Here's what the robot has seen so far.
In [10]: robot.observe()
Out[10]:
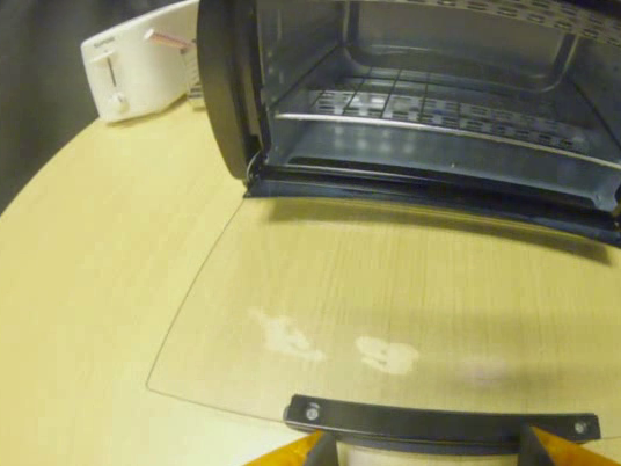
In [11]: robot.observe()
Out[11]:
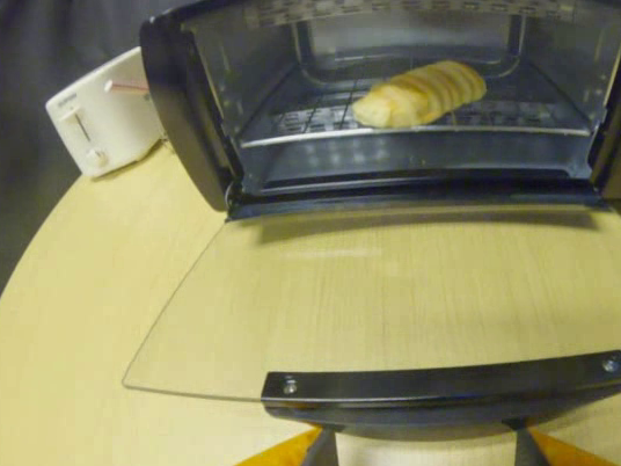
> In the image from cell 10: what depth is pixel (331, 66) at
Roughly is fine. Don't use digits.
Thirty-four centimetres.
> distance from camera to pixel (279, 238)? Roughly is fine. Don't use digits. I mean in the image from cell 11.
Twenty-eight centimetres.
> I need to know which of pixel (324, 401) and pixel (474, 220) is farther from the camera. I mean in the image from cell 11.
Pixel (474, 220).
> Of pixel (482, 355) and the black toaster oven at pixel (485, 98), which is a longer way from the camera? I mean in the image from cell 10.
The black toaster oven at pixel (485, 98).
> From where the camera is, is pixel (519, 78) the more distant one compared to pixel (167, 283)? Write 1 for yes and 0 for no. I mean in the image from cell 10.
1
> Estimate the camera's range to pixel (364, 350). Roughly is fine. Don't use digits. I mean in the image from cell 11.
Nineteen centimetres.
